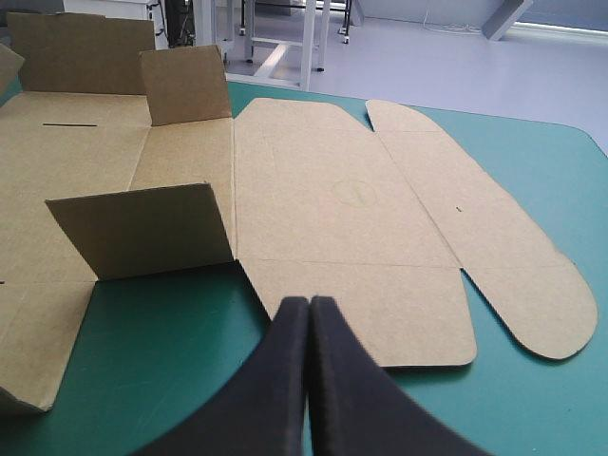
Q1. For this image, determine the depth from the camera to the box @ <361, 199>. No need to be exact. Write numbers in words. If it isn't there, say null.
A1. eighteen inches

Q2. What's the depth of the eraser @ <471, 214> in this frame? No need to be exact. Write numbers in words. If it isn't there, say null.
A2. null

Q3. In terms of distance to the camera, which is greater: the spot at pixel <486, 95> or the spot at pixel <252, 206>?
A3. the spot at pixel <486, 95>

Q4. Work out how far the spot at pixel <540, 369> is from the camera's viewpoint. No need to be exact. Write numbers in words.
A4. twelve inches

